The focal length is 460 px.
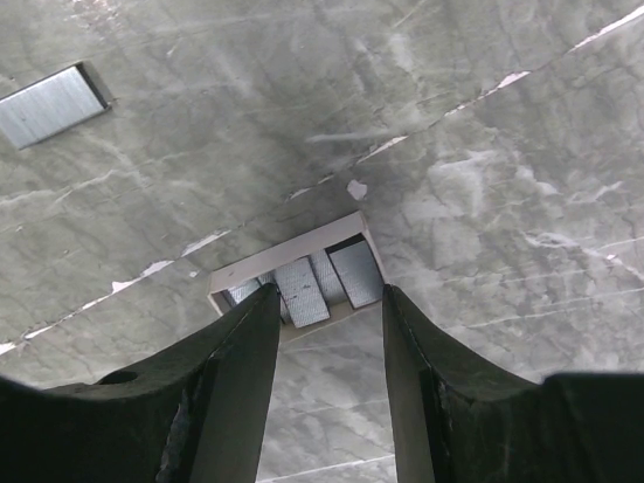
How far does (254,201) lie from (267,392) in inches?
2.24

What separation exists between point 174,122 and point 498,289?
128 mm

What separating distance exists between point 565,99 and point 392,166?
0.188 ft

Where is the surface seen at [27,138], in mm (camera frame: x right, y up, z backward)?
(-78, 27, -125)

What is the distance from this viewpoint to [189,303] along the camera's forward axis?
161mm

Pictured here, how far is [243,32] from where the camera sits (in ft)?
0.395

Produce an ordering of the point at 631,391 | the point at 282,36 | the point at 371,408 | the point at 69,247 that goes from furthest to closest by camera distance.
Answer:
the point at 371,408 → the point at 69,247 → the point at 282,36 → the point at 631,391

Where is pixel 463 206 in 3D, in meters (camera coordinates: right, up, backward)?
(0.048, 0.012, -0.153)

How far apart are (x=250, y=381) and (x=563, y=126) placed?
121 millimetres

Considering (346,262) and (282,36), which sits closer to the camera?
(282,36)

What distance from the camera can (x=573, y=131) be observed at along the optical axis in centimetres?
14.4

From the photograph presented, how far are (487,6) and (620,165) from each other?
0.074 m

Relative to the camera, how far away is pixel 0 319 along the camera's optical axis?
15.7 cm

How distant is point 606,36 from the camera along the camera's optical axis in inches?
5.10

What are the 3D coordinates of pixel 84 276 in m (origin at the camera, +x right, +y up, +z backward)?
(-0.077, -0.011, -0.152)

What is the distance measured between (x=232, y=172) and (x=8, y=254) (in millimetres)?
74

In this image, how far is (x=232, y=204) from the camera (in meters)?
0.145

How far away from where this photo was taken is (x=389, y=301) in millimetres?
124

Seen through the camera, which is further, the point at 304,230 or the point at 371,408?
the point at 371,408

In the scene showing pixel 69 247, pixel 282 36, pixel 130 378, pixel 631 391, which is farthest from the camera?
pixel 69 247

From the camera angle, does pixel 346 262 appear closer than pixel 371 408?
Yes

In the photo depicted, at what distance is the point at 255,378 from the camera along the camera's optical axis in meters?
0.115

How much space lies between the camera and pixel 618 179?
15.4cm
